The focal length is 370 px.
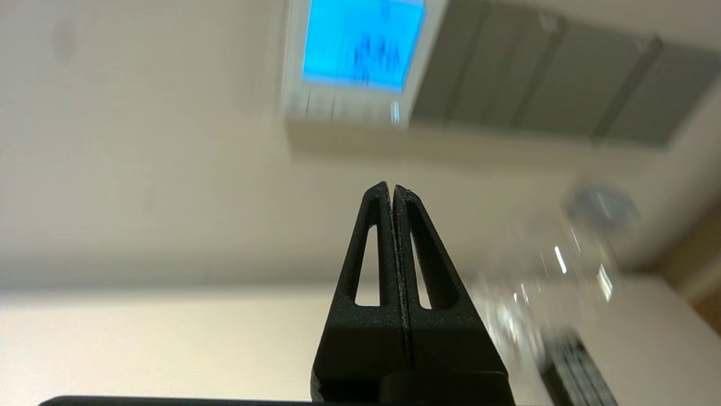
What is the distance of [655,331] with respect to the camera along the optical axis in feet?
1.332

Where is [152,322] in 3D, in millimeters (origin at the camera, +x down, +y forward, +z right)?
(92, 294, -169)

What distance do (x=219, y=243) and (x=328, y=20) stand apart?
218 millimetres

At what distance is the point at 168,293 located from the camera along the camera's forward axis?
31.9 centimetres

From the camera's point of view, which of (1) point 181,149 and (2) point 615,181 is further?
(2) point 615,181

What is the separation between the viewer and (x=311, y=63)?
22.9 cm

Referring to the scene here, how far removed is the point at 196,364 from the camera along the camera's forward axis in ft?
0.913

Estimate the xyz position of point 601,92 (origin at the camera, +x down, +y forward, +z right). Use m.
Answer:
(-0.093, 0.290, 0.192)

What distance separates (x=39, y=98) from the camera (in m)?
0.228

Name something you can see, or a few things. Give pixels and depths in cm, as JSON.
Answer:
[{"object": "buttons", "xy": [337, 106], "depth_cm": 25.1}]

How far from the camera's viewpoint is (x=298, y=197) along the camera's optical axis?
0.320 m

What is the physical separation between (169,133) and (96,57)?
0.060m

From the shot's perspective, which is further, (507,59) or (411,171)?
(411,171)

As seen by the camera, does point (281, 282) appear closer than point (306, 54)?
No

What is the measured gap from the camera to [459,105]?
0.272 metres

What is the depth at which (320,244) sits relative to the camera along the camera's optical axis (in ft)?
1.193

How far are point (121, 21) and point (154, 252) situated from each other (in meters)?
0.195

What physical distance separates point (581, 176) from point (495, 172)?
101 millimetres
